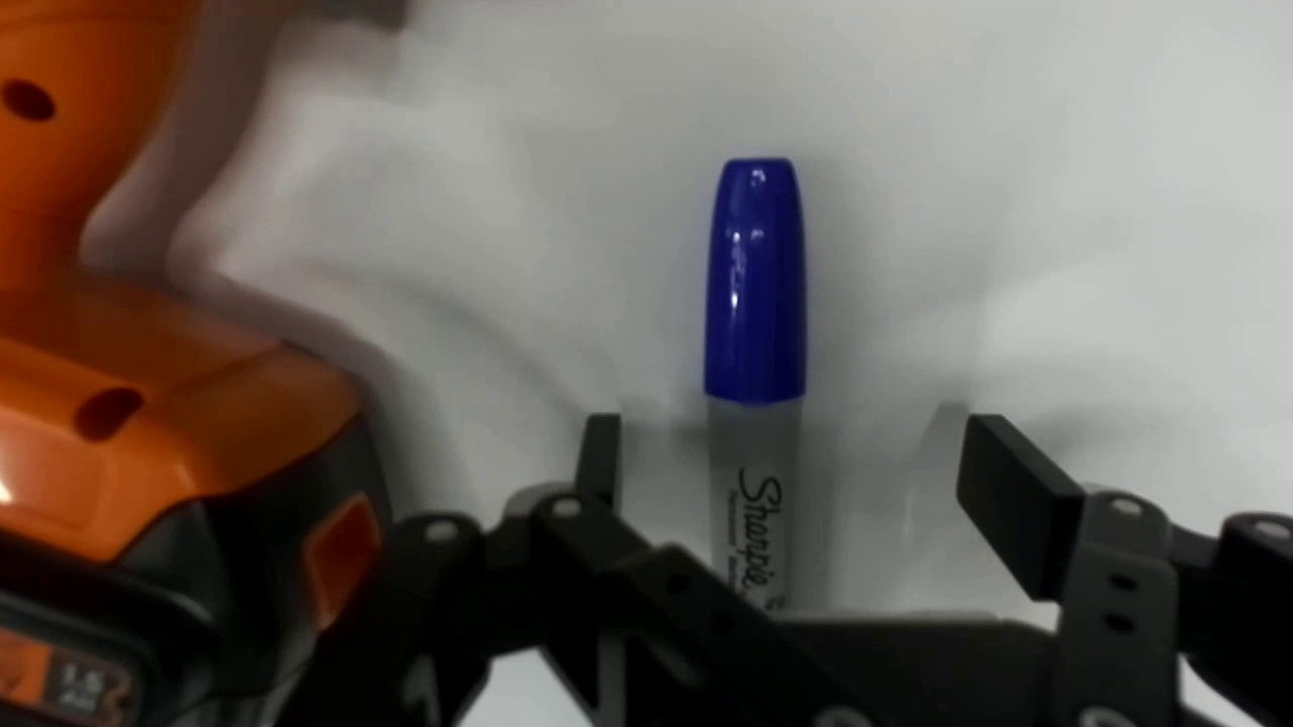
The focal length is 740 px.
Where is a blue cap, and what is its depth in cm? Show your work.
Location: (756, 316)
Edges: (756, 159), (756, 404)
Span in the image = 404 - 159 = 245 px
Actual span ≈ 4.7 cm
Depth = focal length * actual span / span in the image = 740 * 4.7 / 245 = 14.2 cm
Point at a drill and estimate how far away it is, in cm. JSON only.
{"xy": [195, 506], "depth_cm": 11.4}
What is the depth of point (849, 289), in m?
0.158
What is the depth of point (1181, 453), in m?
0.164
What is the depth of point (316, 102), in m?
0.153
